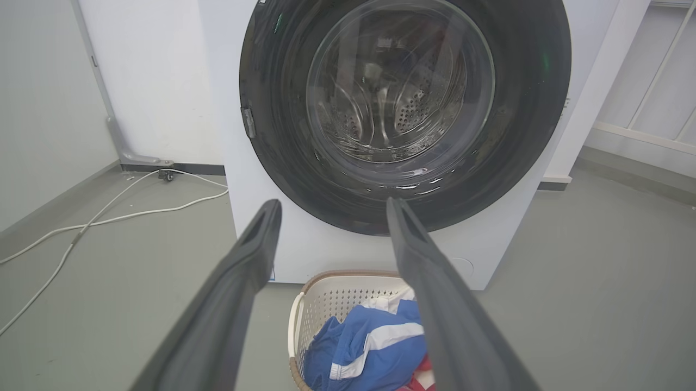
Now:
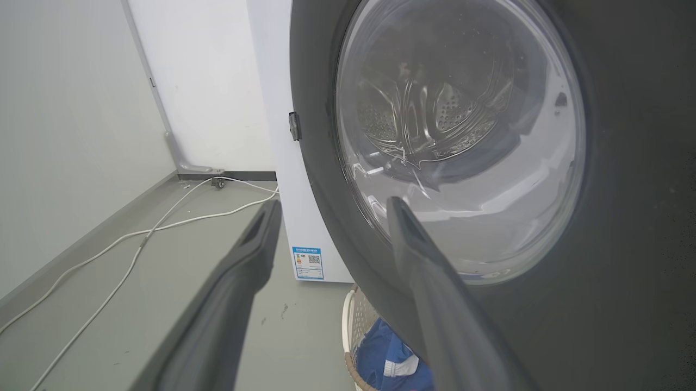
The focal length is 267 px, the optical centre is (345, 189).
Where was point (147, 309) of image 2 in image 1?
[76, 313]
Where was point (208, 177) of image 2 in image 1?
[155, 168]
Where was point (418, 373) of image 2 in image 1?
[364, 374]
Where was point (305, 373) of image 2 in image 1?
[250, 378]
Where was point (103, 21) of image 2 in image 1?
out of view
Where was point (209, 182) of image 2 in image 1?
[155, 174]
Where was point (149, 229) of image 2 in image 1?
[84, 224]
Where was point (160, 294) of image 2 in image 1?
[92, 296]
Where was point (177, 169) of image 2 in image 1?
[120, 159]
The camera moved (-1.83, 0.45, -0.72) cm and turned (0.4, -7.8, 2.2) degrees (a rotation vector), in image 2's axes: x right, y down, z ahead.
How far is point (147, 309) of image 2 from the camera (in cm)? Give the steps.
Same point in image 1: (76, 313)
Lens distortion: too large to triangulate
Depth ≈ 67.2 cm
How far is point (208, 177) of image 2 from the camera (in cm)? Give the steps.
Same point in image 1: (155, 168)
Lens distortion: small
Without the rotation = (155, 168) rotated by (-0.4, 7.8, -2.2) degrees = (205, 178)
Parallax in x = 205 - 208 = -3 px, too small to triangulate
Depth ≈ 123.6 cm
